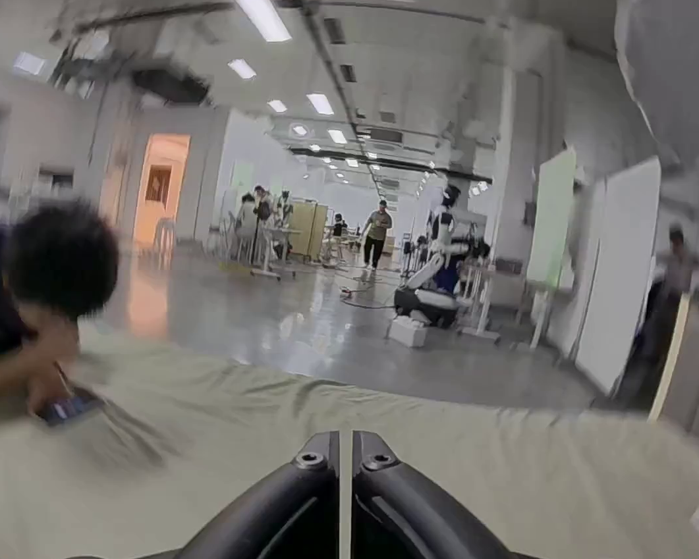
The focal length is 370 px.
Question: In this picture, how far from the camera is the spot at (77, 99)?
A: 5.6 m
B: 10.0 m
Answer: A

Question: So is the spot at (545, 197) further from the camera than 1.6 m, would you say?
A: No
B: Yes
Answer: B

Question: Depth reading at the spot at (397, 184)?
A: 12.9 m
B: 7.1 m
Answer: B

Question: I wonder if the spot at (20, 328) is further away from the camera than the spot at (615, 209).
A: Yes
B: No
Answer: B

